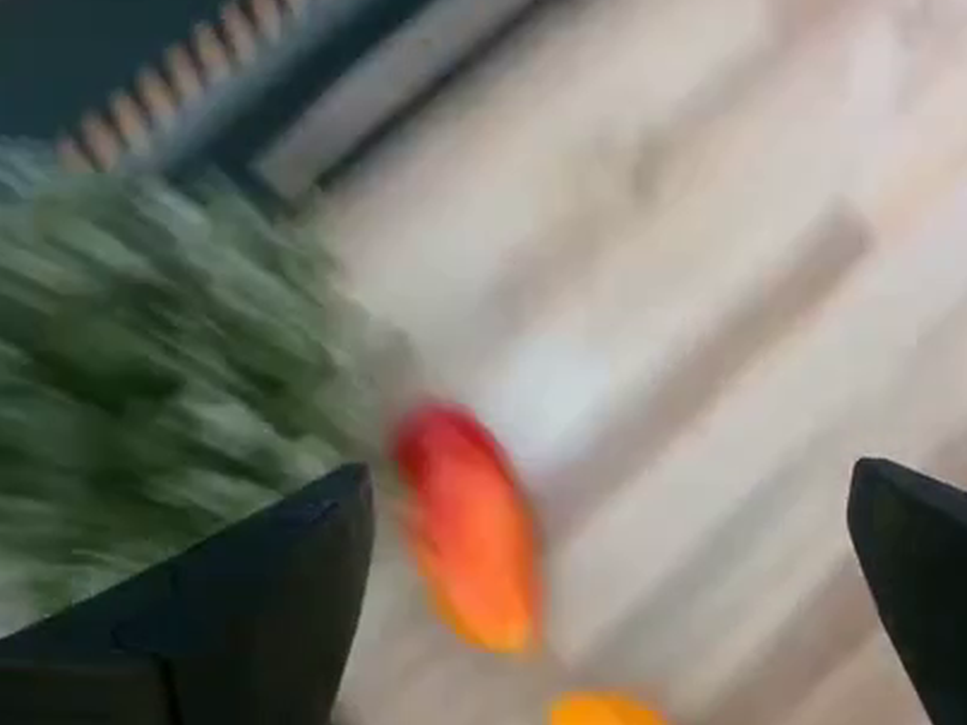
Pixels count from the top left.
remaining stroke from the gripper tips to the orange pepper seen at (471, 534): 8.0 inches
the orange pepper seen at (471, 534) L-R distance from jaws: 1.6 inches to the left
